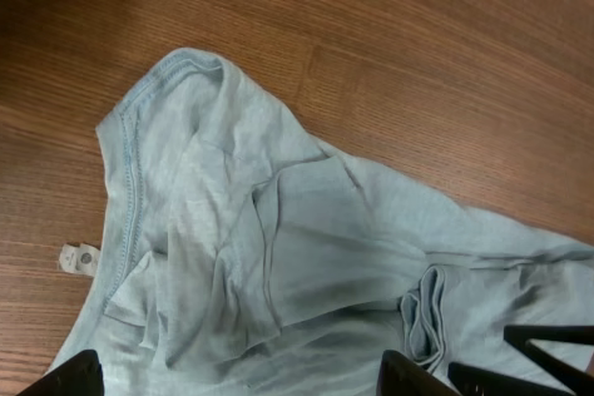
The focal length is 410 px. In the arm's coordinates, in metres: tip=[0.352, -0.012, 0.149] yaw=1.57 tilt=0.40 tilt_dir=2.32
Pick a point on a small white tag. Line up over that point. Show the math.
Small white tag: at (77, 258)
Where the gripper would land: (162, 233)
Offset right in the image ~ -0.049 m
Offset up in the image ~ -0.012 m
Image right, in the arm's axes = (cos(yaw), sin(yaw)) = (cos(1.57), sin(1.57)) = (0.001, 1.000)
Image up, in the arm's axes = (-sin(yaw), cos(yaw)) = (-1.000, 0.001)
Move = offset right * image right + offset up * image up = -0.049 * (0.001, 1.000) + (-0.012) * (-1.000, 0.001) = (0.012, -0.049) m
Target = tip + move = (0.352, -0.012) + (0.012, -0.049) = (0.364, -0.061) m
Length of the move = sqrt(0.012**2 + (-0.049)**2) = 0.050 m
Lined up already (within 0.02 m)? 0.050 >= 0.02, so no
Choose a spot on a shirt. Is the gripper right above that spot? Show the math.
Shirt: at (318, 251)
Where the gripper would land: (162, 233)
Offset right in the image ~ 0.107 m
Offset up in the image ~ -0.018 m
Image right, in the arm's axes = (cos(yaw), sin(yaw)) = (cos(1.57), sin(1.57)) = (0.001, 1.000)
Image up, in the arm's axes = (-sin(yaw), cos(yaw)) = (-1.000, 0.001)
Move = offset right * image right + offset up * image up = 0.107 * (0.001, 1.000) + (-0.018) * (-1.000, 0.001) = (0.018, 0.107) m
Target = tip + move = (0.352, -0.012) + (0.018, 0.107) = (0.370, 0.095) m
Length of the move = sqrt(0.018**2 + 0.107**2) = 0.109 m
Lined up (within 0.02 m)? 0.109 >= 0.02, so no
